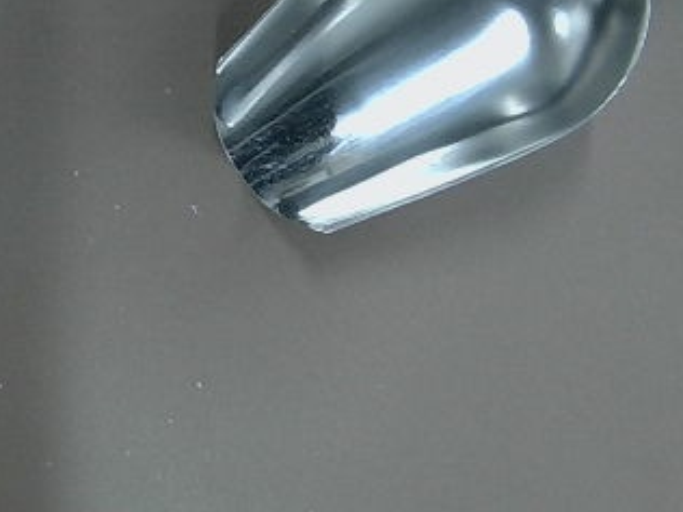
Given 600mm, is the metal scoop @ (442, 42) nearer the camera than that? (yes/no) Yes
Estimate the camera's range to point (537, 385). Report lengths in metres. 0.371m
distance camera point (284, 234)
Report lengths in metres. 0.354m
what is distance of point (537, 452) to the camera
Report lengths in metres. 0.372m
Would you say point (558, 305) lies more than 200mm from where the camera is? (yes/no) Yes
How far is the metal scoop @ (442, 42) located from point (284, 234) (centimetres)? 8.6cm
